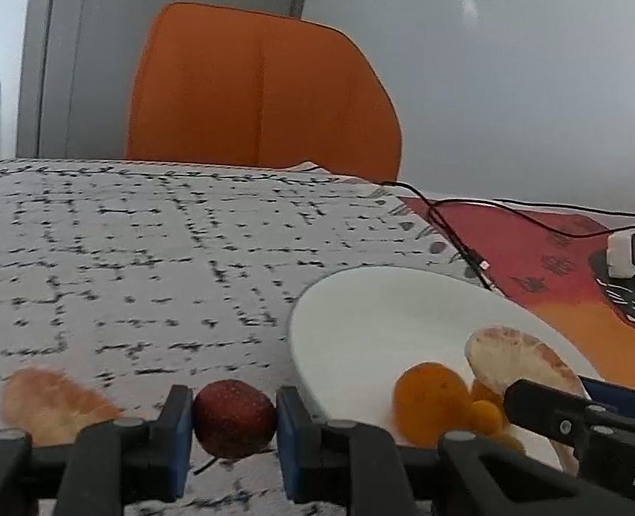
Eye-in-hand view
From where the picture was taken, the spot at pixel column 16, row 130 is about 146 cm away.
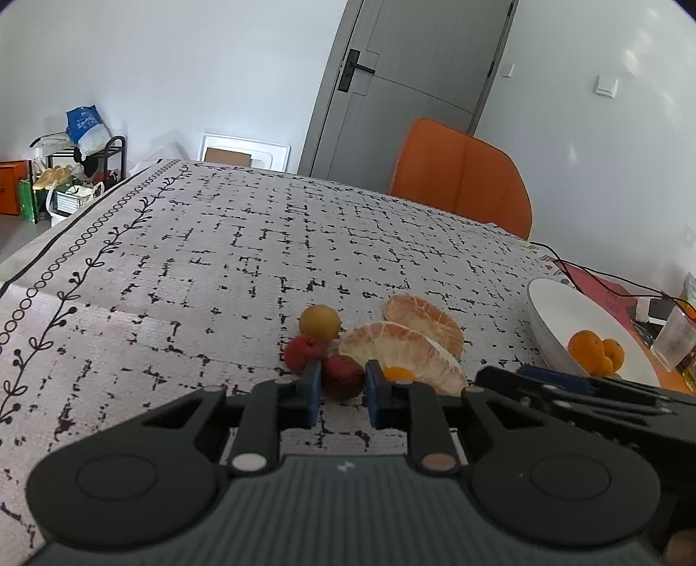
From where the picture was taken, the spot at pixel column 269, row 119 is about 145 cm away.
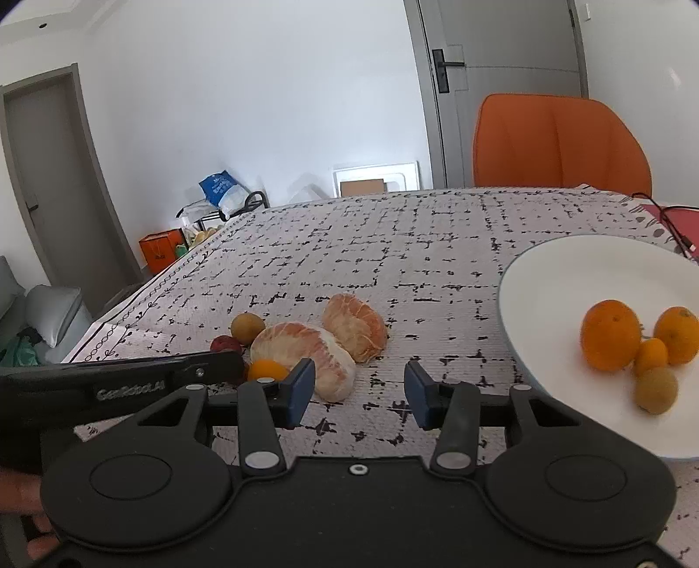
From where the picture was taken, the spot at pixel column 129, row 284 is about 229 cm away.
